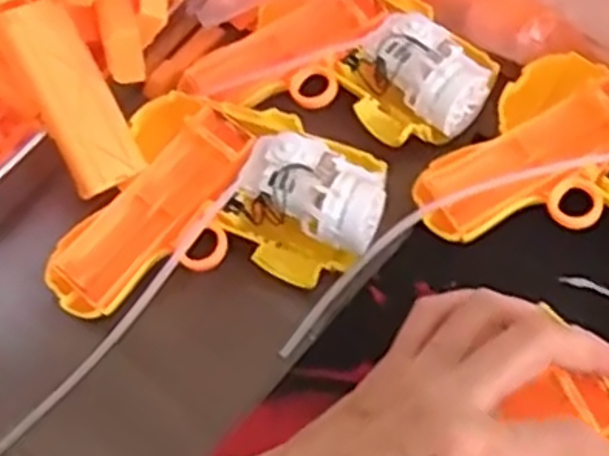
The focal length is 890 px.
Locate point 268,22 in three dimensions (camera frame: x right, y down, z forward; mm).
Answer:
(-20, -114, 488)

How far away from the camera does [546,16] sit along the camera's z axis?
44.1cm

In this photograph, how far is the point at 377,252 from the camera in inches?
16.63

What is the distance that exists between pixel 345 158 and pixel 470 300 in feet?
0.350

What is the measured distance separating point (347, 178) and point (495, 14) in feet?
0.441

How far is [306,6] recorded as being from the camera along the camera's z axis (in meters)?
0.482

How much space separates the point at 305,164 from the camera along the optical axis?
419mm

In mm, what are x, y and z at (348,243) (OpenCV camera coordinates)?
(20, 6, 402)

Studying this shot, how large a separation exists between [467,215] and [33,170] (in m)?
0.219

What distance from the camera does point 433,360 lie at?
34.3cm

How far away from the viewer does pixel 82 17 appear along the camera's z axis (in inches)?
16.53

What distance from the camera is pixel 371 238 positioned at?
1.386 ft

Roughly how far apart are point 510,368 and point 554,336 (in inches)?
0.82

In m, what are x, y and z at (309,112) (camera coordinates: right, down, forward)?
(0.003, -0.060, 0.458)

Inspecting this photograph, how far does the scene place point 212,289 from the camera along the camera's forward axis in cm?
42.2

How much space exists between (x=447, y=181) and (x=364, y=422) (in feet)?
0.465

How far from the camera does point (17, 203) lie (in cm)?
45.8

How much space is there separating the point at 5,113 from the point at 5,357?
0.456ft
